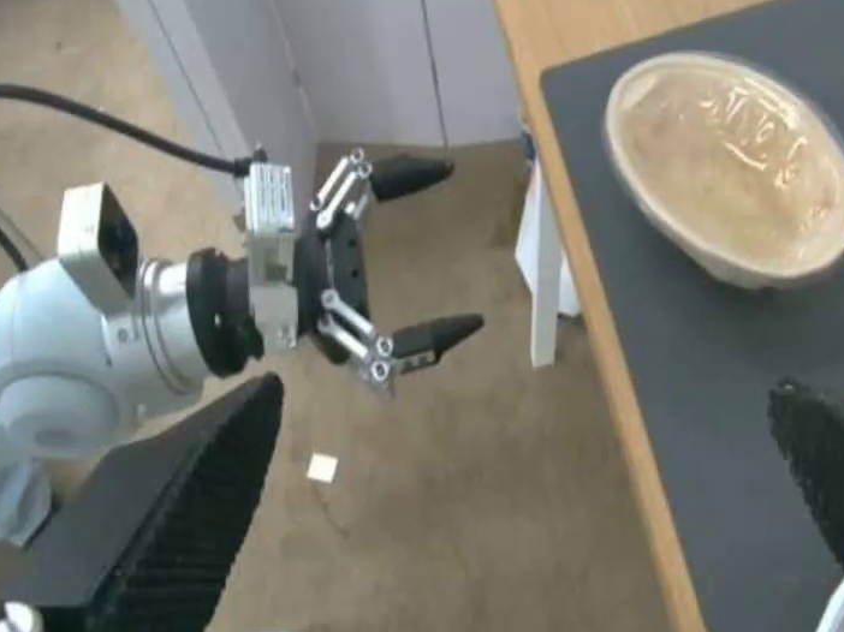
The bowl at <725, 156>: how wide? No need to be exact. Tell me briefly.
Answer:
Roughly 0.21 metres.
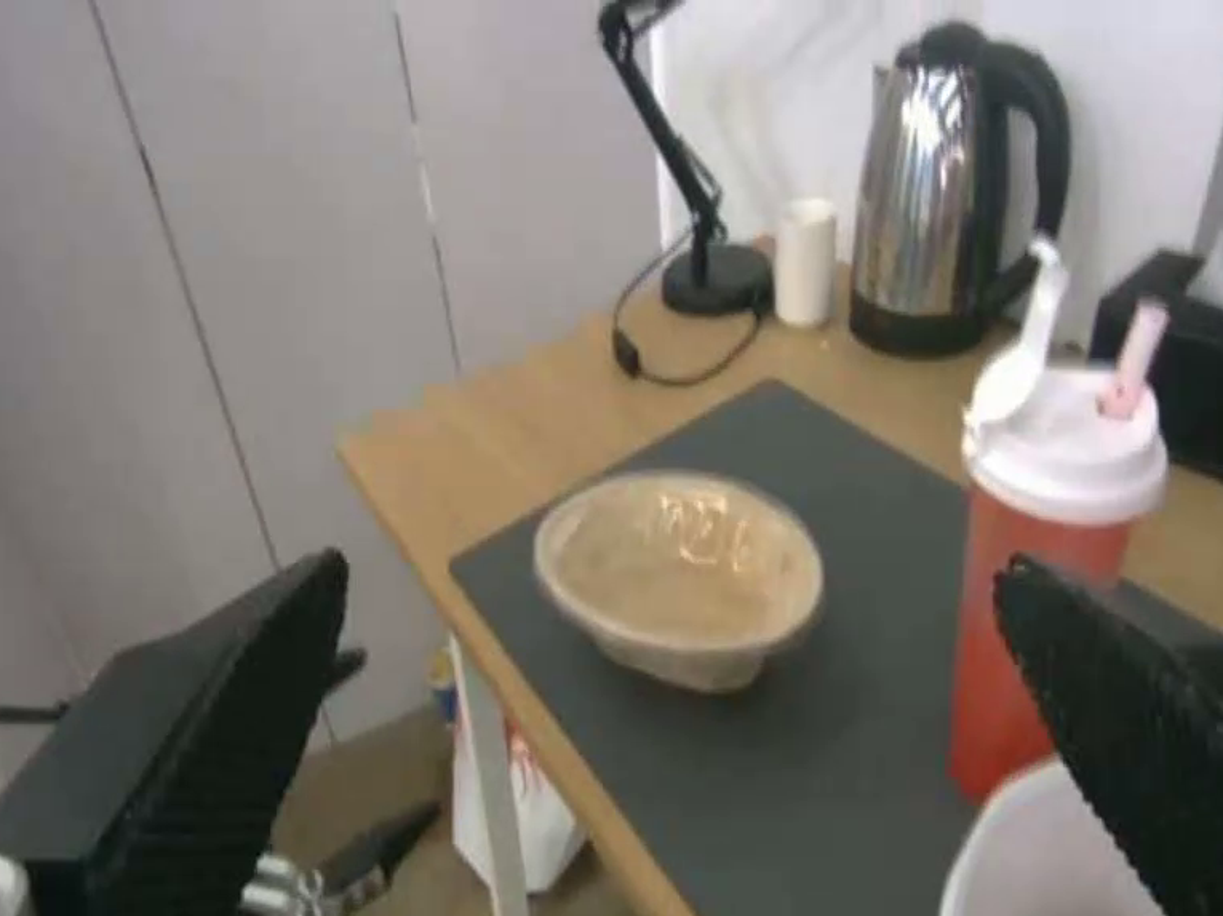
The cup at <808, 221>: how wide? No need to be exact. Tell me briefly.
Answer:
Roughly 0.07 metres.
